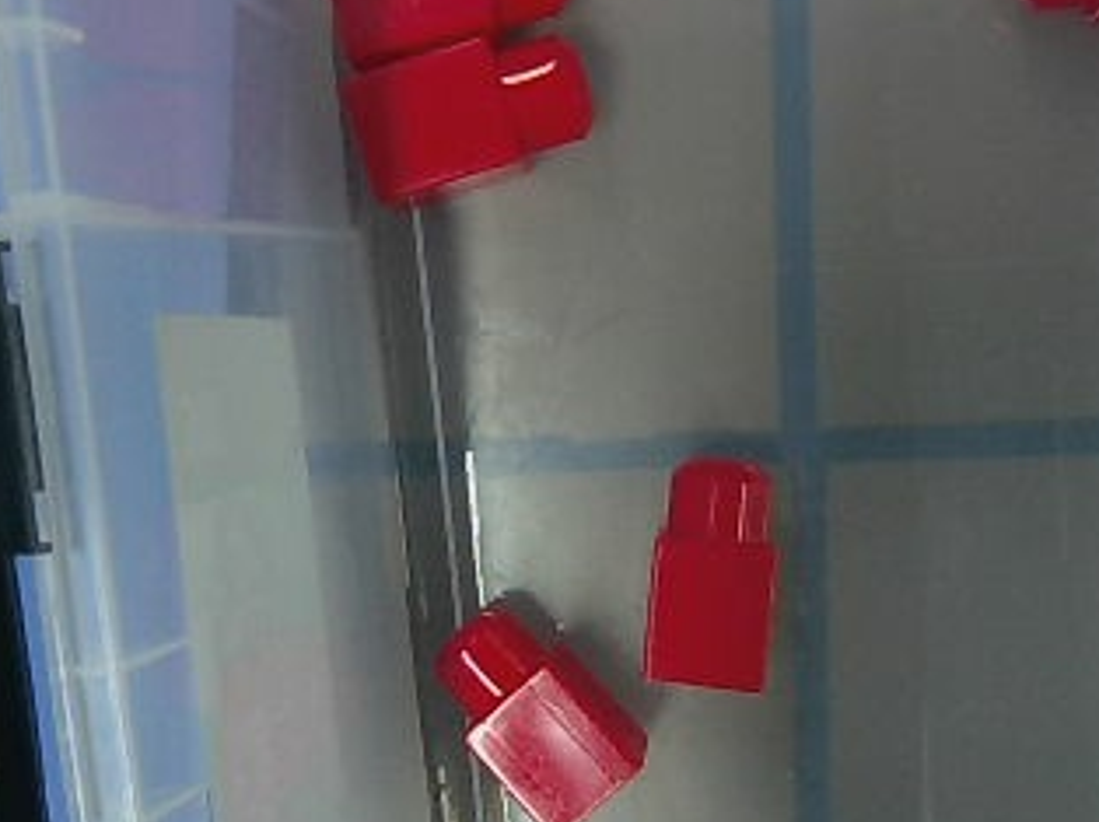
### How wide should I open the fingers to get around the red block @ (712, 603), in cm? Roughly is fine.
Roughly 3 centimetres.

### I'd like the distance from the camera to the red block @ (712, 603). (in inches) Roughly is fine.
Roughly 16 inches.

